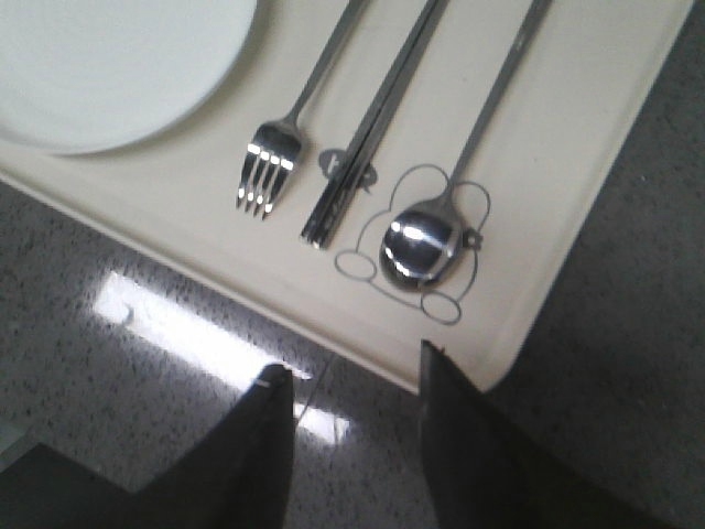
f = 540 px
Prompt: When a scanner sweeps this picture from top to bottom, does it reach the spoon at (424, 244) earlier than the fork at (277, 154)?
a) no
b) yes
Response: a)

Prompt: If a laser pointer held at the fork at (277, 154) put its dot on the spoon at (424, 244), in which direction across the image was it shining, left or right?
a) right
b) left
Response: a)

Prompt: If this photo were rotated 180 degrees, which would then sit nearer the bottom edge, the chopsticks at (369, 132) or the spoon at (424, 244)?
a) the spoon
b) the chopsticks
Response: b)

Prompt: If the spoon at (424, 244) started tipping sideways toward the fork at (277, 154), which side of the spoon at (424, 244), left or right as the camera sees it, would need a brace?
a) left
b) right
Response: a)

